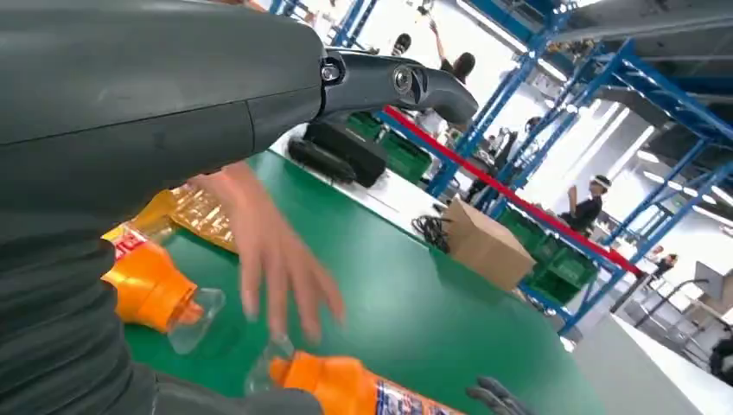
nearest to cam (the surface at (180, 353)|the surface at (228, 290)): The surface at (180, 353)
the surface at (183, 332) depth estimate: 13 inches
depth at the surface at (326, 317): 19 inches
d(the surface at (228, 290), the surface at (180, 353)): 4 inches
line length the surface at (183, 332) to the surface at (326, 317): 7 inches
